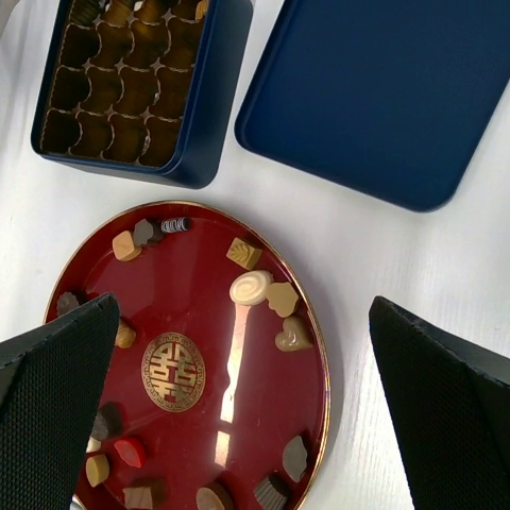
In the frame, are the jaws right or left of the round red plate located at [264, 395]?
left

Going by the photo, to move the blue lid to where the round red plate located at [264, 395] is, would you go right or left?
left

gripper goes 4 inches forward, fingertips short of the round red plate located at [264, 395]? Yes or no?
no

